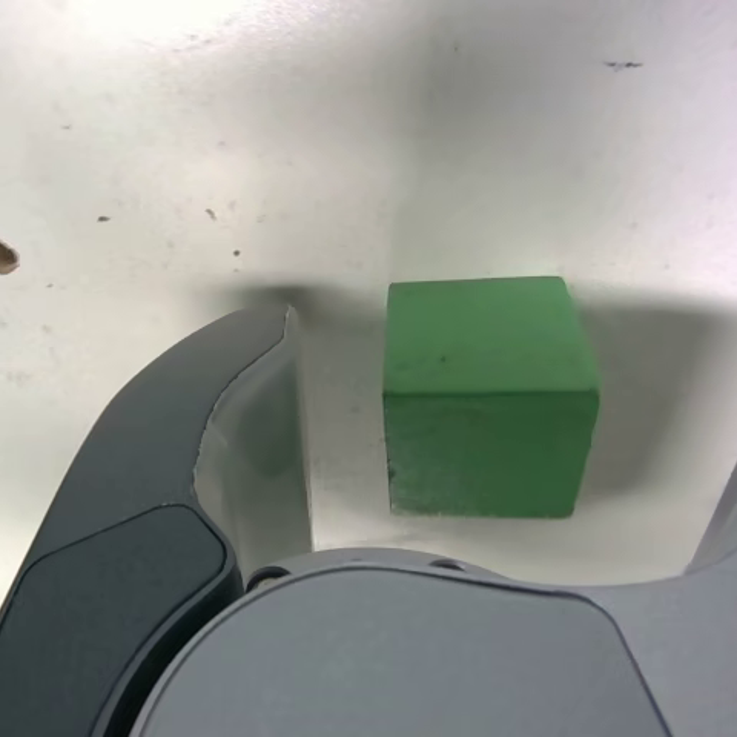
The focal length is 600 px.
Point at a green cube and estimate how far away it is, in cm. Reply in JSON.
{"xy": [490, 372], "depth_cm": 11.5}
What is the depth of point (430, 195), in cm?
13.0
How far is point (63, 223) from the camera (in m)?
0.15
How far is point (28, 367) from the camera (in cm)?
18.4
